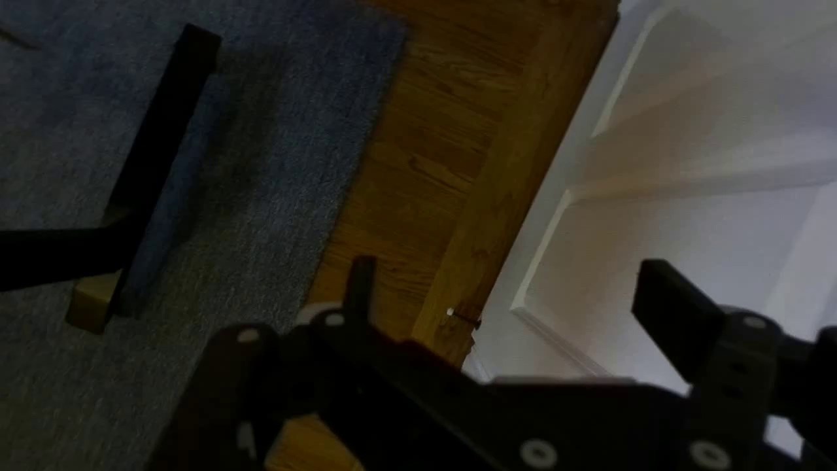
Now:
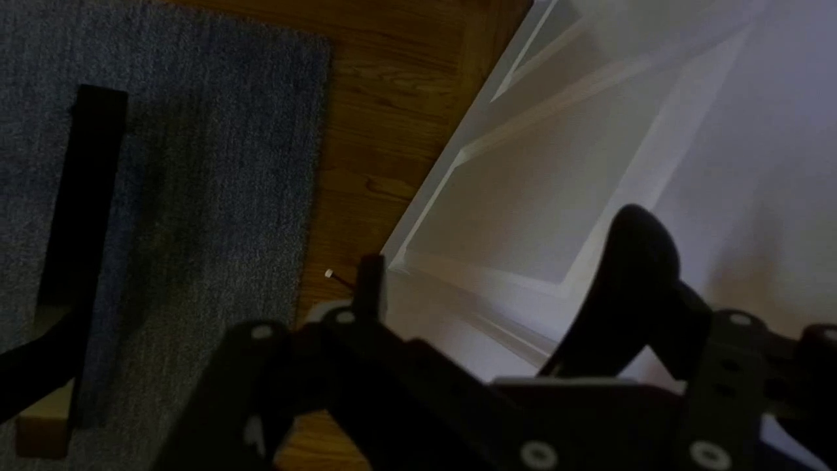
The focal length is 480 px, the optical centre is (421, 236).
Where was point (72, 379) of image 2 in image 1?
[120, 270]
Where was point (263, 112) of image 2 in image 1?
[332, 77]
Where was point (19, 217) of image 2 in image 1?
[116, 127]
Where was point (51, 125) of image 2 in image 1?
[158, 56]
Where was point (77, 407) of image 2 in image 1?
[120, 295]
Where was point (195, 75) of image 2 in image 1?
[281, 34]
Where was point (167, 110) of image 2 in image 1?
[252, 60]
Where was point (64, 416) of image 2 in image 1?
[107, 300]
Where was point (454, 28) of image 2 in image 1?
[530, 30]
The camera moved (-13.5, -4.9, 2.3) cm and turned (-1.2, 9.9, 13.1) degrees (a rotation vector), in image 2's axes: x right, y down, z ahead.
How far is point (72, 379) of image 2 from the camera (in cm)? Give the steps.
Same point in image 1: (120, 270)
Lens distortion: small
Without the rotation = (120, 270) rotated by (1.2, -9.9, -13.1) degrees = (8, 350)
Shift in x = 8 − 72 = -64 px
Pixels from centre = 8 − 421 = -413 px
Depth = (focal length × move right − pixels from centre × move ahead) ÷ shift = (480 × (-13.5) − (-413) × 2.3) ÷ (-64) = (-6480 − (-949.9)) ÷ (-64) = -5530.1 ÷ (-64) = 86.4 cm
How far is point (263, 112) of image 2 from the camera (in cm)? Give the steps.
Same point in image 1: (332, 77)
Lens distortion: small
Without the rotation = (332, 77) rotated by (1.2, -9.9, -13.1) degrees = (204, 92)
Shift in x = 204 − 263 = -59 px
Pixels from centre = 204 − 421 = -217 px
Depth = (focal length × move right − pixels from centre × move ahead) ÷ shift = (480 × (-13.5) − (-217) × 2.3) ÷ (-59) = (-6480 − (-499.1)) ÷ (-59) = -5980.9 ÷ (-59) = 101.4 cm
